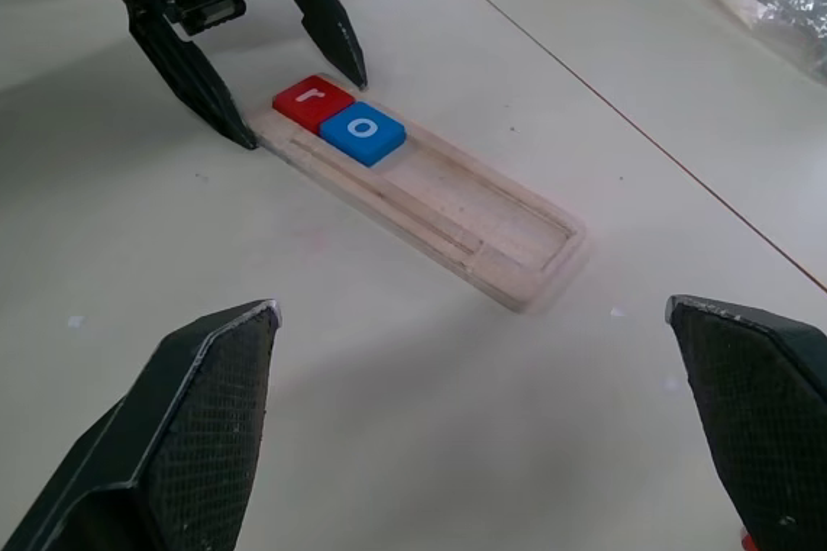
The real-world width of the blue block seen at (x=361, y=132) is close to 0.034 m.
The camera is separated from the blue block seen at (x=361, y=132) by 0.273 m.
